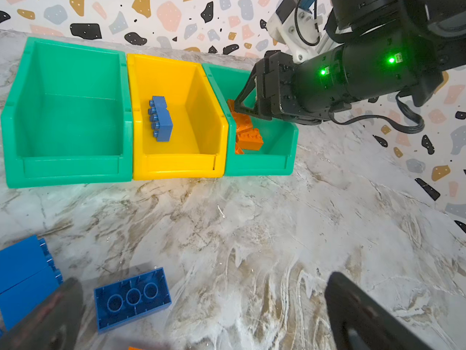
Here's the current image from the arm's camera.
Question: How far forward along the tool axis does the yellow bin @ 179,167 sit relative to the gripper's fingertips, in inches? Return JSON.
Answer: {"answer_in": 7.9}

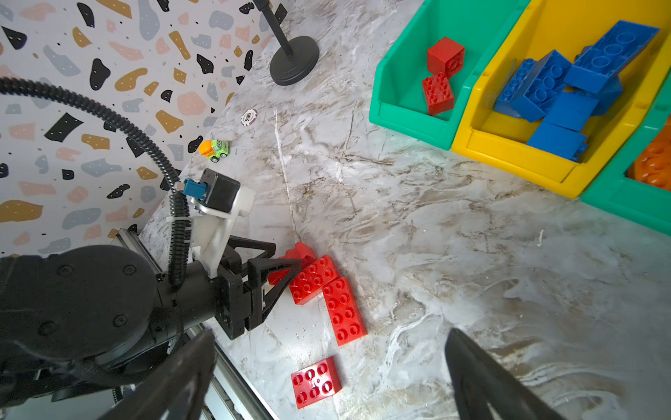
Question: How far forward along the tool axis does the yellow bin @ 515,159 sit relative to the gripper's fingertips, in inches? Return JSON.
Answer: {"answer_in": 6.8}

